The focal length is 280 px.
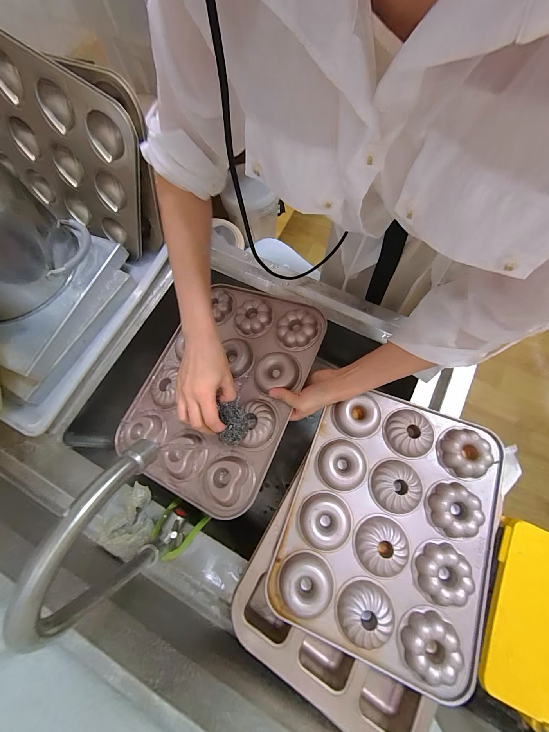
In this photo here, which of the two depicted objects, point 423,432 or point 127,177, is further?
point 127,177

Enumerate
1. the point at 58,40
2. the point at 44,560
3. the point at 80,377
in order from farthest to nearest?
the point at 58,40 → the point at 80,377 → the point at 44,560

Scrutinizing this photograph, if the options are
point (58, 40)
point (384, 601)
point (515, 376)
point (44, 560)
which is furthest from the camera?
point (515, 376)

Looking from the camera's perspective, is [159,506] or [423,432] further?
[159,506]

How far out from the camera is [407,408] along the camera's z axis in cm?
42.9

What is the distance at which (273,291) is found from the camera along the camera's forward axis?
0.557 meters

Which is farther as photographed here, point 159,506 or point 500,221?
point 159,506

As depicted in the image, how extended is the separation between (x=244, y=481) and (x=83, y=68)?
1.972 feet

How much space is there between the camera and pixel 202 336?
36.8cm

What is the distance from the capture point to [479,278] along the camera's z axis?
11.69 inches

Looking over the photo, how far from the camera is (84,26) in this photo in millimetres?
572

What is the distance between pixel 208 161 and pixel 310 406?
0.333m

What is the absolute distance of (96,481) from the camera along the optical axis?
7.71 inches

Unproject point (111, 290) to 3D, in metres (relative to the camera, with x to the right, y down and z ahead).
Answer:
(-0.310, -0.146, 0.537)

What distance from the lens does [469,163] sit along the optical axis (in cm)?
17.3

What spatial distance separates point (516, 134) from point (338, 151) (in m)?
0.127

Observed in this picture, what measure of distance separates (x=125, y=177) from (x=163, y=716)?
0.683m

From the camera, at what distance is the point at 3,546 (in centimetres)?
37.7

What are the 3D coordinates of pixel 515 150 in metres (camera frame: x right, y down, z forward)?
(0.132, -0.119, 0.151)

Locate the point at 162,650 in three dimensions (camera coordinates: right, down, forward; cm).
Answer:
(-12.3, 31.4, 31.6)

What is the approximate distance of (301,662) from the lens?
0.344 meters

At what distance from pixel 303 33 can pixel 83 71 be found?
39.4 centimetres

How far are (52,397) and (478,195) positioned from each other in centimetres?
63.5
